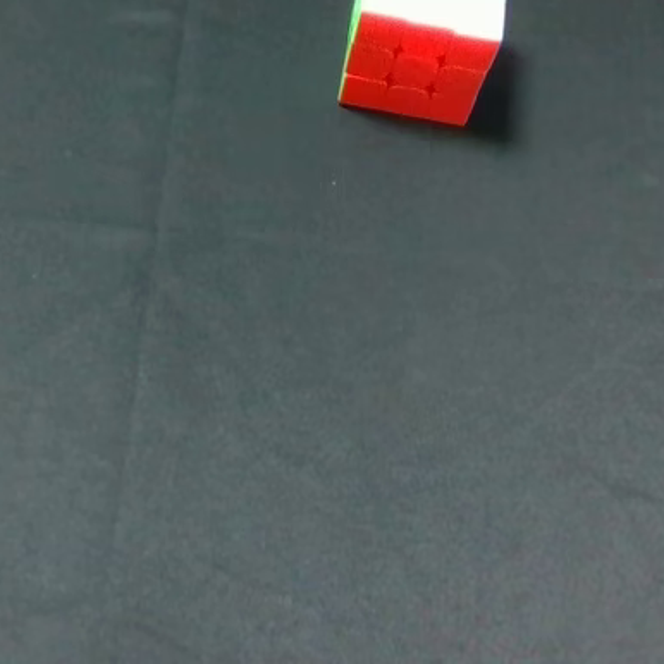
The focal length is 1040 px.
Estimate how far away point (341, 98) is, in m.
0.445
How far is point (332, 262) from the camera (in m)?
0.408
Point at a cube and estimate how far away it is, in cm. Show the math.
Location: (427, 31)
Edge pixels: (353, 7), (503, 35)
Apparent size = √((503 - 353)² + (35 - 7)²) = 153 px
Actual size ≈ 5.8 cm
Depth = focal length × actual size / apparent size = 1040 × 5.8 / 153 = 39.4 cm
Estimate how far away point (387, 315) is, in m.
0.398
